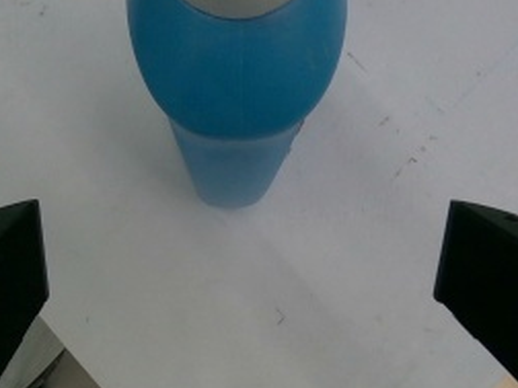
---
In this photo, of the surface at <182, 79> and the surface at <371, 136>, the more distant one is the surface at <371, 136>.
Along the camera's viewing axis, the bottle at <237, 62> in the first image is 95 mm out.
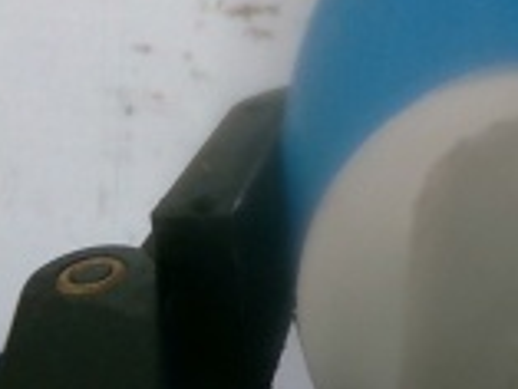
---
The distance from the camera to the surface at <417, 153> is 65 mm.
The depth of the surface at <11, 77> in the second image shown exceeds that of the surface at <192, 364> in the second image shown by 305 mm.
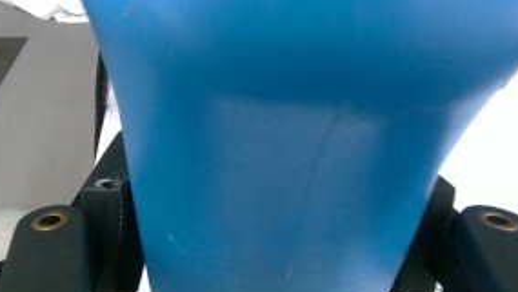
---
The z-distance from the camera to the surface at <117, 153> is 91 mm.
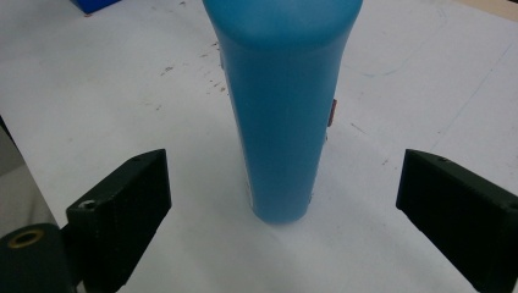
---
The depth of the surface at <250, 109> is 98 mm.
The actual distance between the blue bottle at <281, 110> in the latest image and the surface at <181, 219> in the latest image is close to 143 mm.
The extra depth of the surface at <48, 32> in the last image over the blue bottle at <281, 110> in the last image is 261 mm.
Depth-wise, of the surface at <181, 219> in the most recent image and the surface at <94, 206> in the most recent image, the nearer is the surface at <94, 206> in the most recent image.
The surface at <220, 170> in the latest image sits 224 mm from the camera.
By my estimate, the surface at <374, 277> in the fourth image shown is 173 mm from the camera.
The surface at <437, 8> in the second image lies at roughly 72 mm from the camera.
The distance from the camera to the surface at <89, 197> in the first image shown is 249 mm.
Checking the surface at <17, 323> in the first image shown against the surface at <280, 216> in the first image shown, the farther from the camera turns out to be the surface at <280, 216> in the first image shown.
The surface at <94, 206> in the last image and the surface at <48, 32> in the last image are 418 mm apart.
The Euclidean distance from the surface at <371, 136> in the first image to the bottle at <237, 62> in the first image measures 186 mm.
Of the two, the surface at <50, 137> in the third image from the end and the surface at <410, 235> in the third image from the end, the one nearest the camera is the surface at <410, 235> in the third image from the end.
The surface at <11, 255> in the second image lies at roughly 416 mm from the camera.
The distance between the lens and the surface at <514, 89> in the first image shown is 278 mm.
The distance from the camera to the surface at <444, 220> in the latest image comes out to 79 mm.
